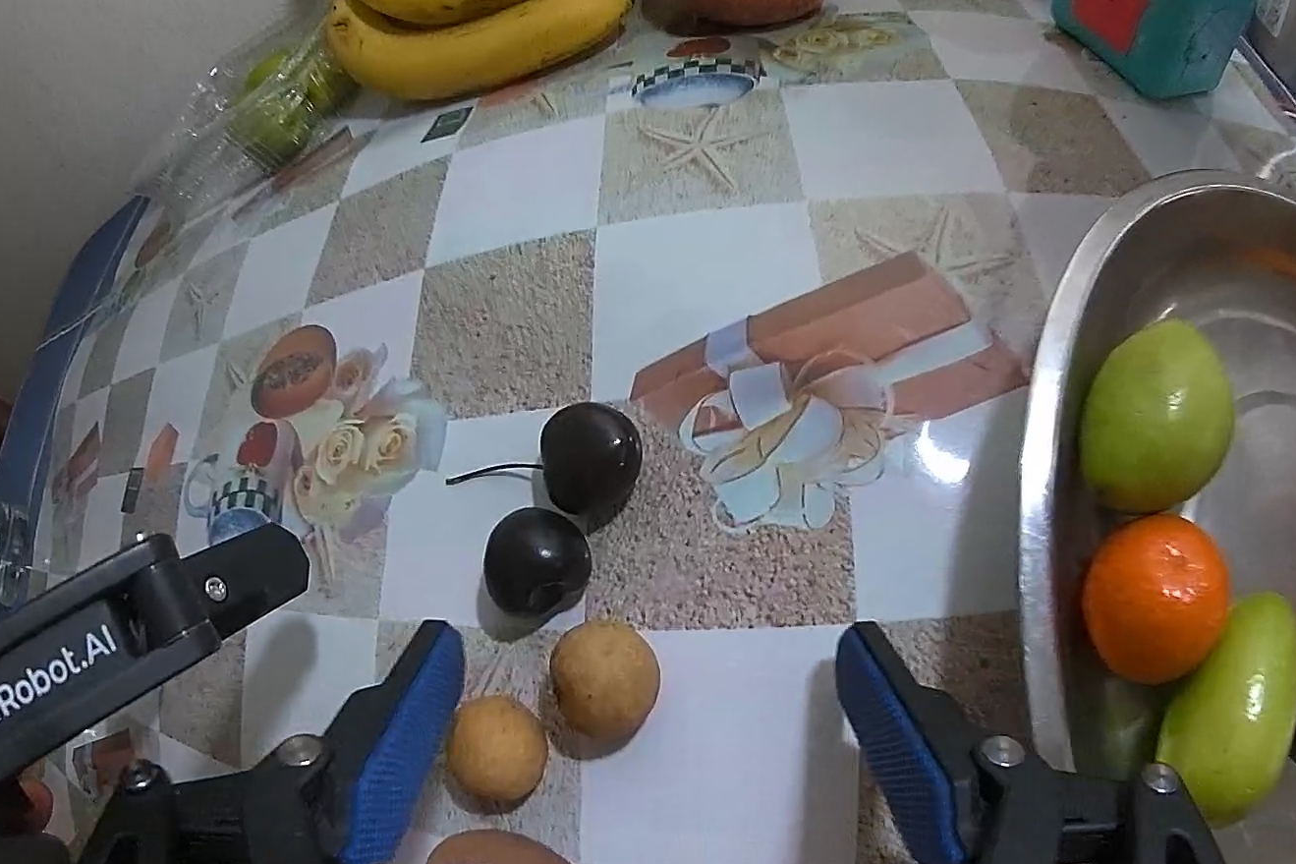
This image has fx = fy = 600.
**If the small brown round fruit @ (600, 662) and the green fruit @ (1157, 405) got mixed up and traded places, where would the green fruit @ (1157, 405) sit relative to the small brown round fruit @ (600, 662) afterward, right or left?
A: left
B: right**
A

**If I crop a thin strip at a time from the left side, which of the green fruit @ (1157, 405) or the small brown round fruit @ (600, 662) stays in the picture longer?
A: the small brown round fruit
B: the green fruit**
B

